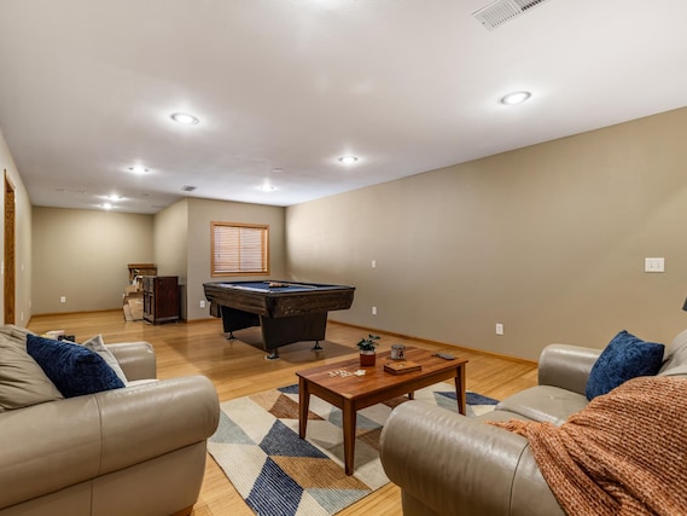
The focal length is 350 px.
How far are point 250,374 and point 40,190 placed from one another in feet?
16.9

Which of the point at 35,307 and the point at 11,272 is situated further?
the point at 35,307

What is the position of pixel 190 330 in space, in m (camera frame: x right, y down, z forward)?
(-2.53, 1.19, 5.64)

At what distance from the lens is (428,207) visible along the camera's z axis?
4.91 m

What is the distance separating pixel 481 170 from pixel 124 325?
6.36m

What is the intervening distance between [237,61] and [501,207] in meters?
3.25

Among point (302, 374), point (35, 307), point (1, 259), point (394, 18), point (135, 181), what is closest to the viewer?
point (394, 18)

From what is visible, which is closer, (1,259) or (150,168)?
(1,259)

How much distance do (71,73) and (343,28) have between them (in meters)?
1.80

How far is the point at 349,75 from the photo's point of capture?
2330mm

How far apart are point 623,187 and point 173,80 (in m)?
3.86

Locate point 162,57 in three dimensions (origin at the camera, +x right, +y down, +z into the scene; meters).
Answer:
(-1.10, -1.21, 2.07)

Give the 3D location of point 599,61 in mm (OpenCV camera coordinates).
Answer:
(1587, -1225, 2242)

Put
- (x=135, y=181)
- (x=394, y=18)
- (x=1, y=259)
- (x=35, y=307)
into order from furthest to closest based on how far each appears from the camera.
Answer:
(x=35, y=307), (x=135, y=181), (x=1, y=259), (x=394, y=18)

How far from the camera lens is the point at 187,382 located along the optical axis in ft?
4.93

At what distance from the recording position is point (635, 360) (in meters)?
1.46

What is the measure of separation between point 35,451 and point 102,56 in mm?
2109

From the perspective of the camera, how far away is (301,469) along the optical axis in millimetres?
1916

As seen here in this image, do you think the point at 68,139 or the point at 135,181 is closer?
the point at 68,139

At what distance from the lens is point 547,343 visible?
3.75 metres

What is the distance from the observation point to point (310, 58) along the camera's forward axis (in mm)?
2120

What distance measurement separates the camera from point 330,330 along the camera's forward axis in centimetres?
578

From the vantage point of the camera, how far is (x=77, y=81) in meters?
2.30
